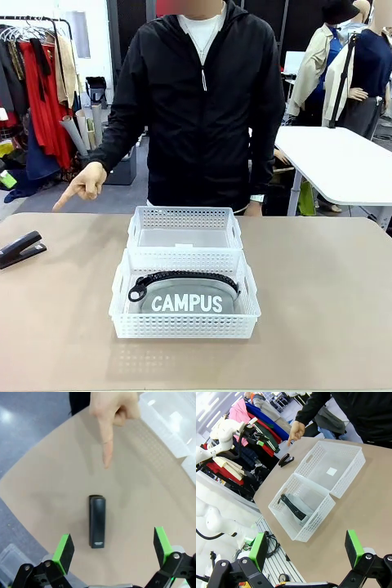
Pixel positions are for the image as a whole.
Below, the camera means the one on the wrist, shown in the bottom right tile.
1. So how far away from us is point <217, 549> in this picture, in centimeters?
Roughly 186.3cm from the viewpoint.
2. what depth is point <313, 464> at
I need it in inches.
Somewhere near 29.8in.
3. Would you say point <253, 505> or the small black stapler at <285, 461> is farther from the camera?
Point <253, 505> is further.
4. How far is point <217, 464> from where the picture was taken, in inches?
Roughly 77.2in.
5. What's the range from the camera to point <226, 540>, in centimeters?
The camera is 193.8cm from point <226, 540>.
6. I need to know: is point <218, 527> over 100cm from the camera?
no
